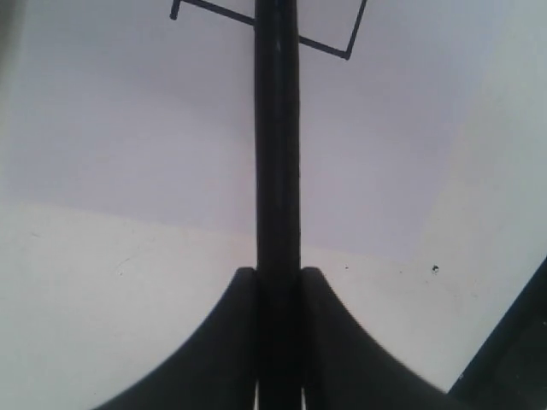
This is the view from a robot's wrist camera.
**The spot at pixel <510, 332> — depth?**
28.7cm.

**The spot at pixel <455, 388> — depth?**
29.1cm.

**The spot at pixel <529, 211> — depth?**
26.1cm.

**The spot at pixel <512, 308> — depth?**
28.2cm.

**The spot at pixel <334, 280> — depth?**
23.8cm.

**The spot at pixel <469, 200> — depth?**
24.6cm.

